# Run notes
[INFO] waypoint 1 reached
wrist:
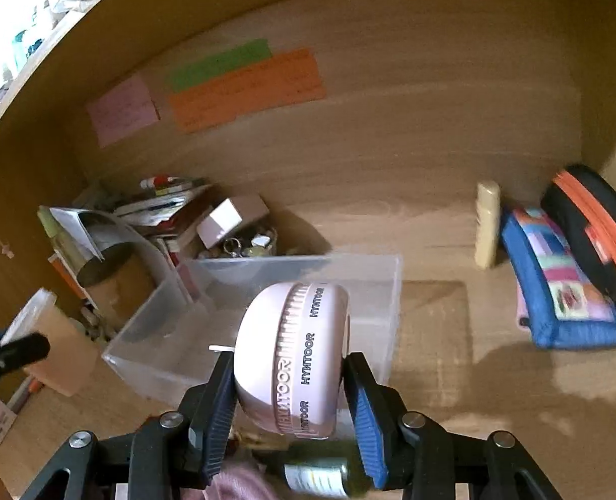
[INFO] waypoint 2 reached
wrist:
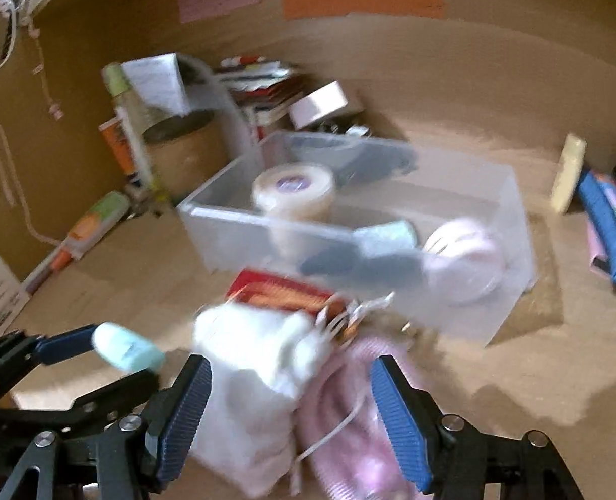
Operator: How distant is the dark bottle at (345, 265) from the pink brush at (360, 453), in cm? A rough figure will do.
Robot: I get 12 centimetres.
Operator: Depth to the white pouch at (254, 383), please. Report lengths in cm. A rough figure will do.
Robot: About 13 centimetres from the camera.
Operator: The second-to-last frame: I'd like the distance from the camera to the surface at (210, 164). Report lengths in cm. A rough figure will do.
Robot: 41 centimetres.
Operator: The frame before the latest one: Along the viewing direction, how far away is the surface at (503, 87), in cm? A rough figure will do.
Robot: 26 centimetres or so.
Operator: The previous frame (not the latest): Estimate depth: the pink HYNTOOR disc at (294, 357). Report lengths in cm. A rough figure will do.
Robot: That's 9 centimetres.
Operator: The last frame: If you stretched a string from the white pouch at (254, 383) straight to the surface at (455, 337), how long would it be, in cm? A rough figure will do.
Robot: Roughly 15 centimetres in a straight line.
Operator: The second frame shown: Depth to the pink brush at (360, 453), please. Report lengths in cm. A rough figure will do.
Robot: Roughly 13 centimetres.
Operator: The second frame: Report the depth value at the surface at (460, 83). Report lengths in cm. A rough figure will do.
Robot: 31 centimetres.
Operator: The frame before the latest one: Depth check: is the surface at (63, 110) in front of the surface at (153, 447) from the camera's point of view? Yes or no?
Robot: No
